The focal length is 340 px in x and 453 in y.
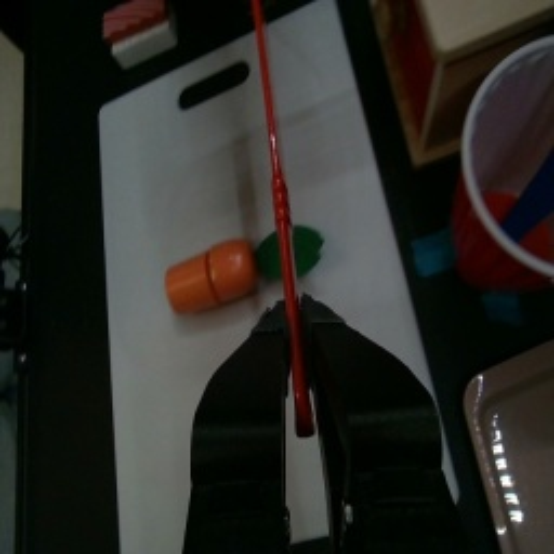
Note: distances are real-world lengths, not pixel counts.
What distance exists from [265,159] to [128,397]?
20.2 centimetres

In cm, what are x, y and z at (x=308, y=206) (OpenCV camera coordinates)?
(2.7, -4.6, 29.3)

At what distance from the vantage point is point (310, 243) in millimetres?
266

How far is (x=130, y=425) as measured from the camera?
29.1cm

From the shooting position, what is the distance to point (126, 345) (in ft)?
1.02

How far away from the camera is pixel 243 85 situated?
344 mm

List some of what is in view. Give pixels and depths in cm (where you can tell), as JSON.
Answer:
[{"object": "red strip", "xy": [278, 174]}, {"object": "carrot", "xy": [217, 275], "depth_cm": 26.2}]

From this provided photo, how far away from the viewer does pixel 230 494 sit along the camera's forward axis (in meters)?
0.07

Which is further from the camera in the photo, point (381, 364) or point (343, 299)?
point (343, 299)

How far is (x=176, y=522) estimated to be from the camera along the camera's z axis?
0.26 metres

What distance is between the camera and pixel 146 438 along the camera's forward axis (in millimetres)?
285

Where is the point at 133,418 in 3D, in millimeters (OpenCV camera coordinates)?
(-124, 91, 292)

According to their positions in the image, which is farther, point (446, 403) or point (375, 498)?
point (446, 403)

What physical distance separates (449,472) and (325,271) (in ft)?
0.45

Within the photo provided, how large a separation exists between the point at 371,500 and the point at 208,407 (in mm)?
37

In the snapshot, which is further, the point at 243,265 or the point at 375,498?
the point at 243,265

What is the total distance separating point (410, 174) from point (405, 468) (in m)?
0.24

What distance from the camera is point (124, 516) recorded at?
0.27m
